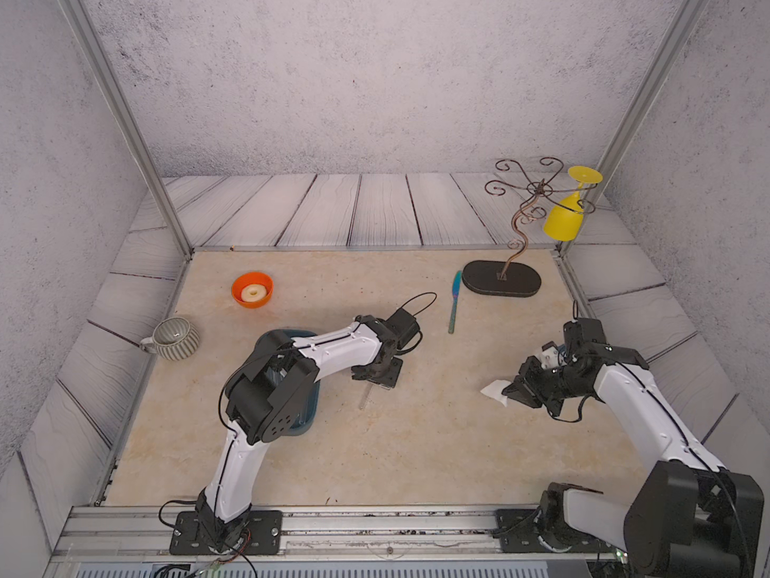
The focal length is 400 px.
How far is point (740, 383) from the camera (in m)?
0.709
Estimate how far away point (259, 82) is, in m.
0.902
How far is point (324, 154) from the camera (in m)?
1.037
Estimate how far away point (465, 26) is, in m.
0.818
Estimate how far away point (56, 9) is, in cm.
75.1
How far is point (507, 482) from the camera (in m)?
0.808
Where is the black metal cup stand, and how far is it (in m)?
(569, 196), 0.951 m
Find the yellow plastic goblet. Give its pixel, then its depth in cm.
(564, 220), 99.0 cm
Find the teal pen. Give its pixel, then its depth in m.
(457, 284), 1.142 m
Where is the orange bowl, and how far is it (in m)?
(251, 290), 1.083 m
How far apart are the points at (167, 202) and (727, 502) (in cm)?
123.0
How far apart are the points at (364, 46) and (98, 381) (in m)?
0.908
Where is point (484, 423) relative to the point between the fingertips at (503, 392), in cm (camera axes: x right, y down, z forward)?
-2.1, 8.4, 5.8
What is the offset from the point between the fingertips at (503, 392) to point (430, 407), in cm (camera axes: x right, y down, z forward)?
-13.4, 5.7, 8.0
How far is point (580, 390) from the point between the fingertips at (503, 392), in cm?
17.6
